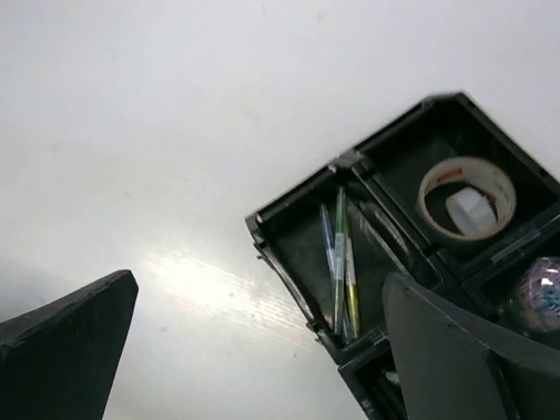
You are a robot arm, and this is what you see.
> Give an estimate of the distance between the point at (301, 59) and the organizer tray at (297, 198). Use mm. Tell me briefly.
Approximately 213 millimeters.
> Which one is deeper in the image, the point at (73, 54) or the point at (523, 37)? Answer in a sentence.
That's the point at (73, 54).
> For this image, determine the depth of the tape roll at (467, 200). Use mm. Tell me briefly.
Maybe 404 millimeters.
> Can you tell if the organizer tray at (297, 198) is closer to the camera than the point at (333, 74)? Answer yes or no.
Yes
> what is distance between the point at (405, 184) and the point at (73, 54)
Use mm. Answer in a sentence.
My estimate is 516 millimeters.
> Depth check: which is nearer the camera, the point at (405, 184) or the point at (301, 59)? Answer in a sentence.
The point at (405, 184) is nearer the lens.
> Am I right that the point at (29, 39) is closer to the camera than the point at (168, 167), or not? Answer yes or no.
No
